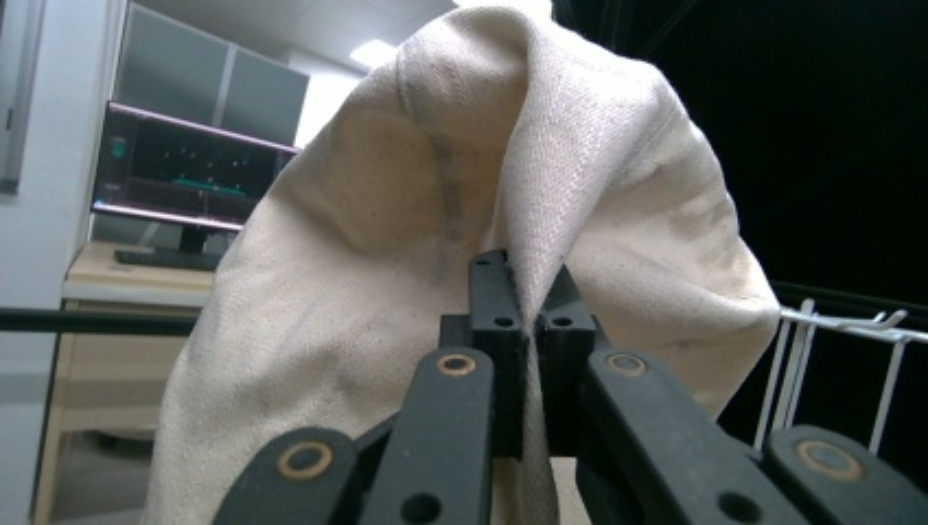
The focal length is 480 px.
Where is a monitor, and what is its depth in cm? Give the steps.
Location: (184, 171)
Endpoints: (177, 223), (202, 125)
Apparent size = sqrt((202 - 177)**2 + (223 - 125)**2) = 101 px
Real size ~ 34.1 cm
Depth = focal length * real size / apparent size = 480 * 34.1 / 101 = 162.1 cm
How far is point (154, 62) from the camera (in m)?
1.810
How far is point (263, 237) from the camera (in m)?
0.161
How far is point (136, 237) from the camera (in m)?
1.792
